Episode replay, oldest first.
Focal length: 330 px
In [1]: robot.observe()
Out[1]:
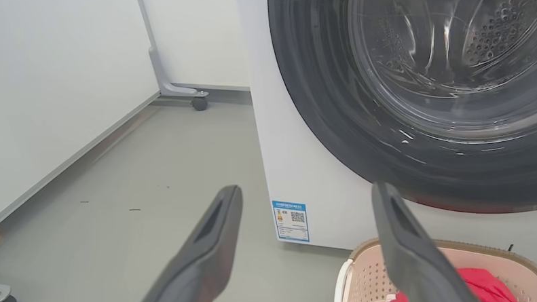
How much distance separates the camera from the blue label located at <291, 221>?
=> 66.5 cm
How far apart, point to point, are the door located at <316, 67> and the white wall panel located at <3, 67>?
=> 69.9 cm
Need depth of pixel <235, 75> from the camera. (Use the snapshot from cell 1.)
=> 116.6 cm
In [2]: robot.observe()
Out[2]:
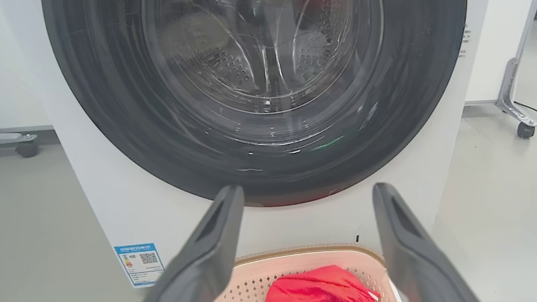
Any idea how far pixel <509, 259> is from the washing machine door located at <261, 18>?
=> 78.8 cm
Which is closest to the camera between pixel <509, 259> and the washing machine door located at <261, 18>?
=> the washing machine door located at <261, 18>
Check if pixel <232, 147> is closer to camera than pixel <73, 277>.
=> yes
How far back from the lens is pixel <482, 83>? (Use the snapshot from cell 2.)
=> 112.5 cm
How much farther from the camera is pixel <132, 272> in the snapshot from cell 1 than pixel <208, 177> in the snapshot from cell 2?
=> 11.1 cm
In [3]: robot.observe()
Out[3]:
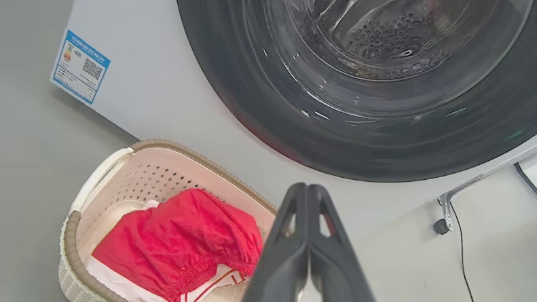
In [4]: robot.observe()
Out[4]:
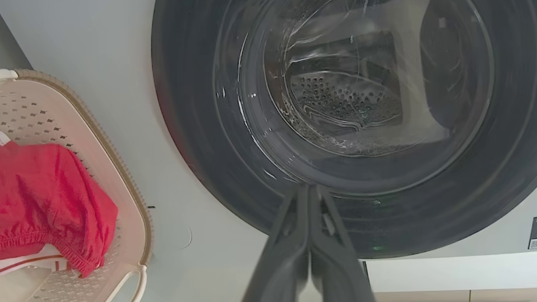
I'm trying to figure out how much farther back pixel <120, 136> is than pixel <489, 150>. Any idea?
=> 12.6 cm
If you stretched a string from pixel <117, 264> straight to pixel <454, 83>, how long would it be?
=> 45.2 cm
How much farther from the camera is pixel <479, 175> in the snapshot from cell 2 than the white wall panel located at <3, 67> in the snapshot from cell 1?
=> 28.1 cm
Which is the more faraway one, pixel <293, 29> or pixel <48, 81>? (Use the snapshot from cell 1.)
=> pixel <48, 81>
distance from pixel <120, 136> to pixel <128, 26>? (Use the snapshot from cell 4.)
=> 15.8 cm
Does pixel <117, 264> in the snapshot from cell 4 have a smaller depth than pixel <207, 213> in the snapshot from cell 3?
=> yes
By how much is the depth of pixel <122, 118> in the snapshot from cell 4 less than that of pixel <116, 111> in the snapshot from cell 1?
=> 61.3 cm
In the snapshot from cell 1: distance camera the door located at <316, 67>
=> 44.8 cm
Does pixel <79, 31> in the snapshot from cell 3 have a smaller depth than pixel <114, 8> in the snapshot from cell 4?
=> no
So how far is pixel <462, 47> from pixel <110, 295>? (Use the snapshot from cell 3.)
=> 49.4 cm
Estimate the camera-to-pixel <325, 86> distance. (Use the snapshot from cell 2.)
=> 48.6 cm
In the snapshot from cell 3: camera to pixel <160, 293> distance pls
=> 45.3 cm
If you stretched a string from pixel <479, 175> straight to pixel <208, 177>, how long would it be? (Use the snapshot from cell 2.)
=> 95.4 cm
